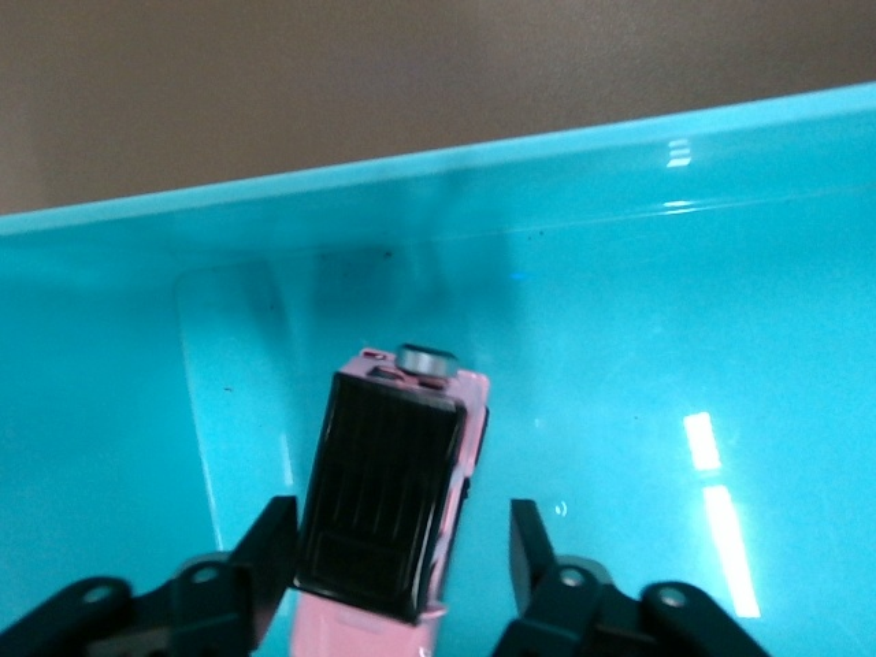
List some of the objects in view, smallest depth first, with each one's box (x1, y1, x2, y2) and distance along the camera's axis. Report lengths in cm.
1. pink toy truck: [290, 345, 489, 657]; 15.2 cm
2. blue plastic bin: [0, 85, 876, 657]; 19.0 cm

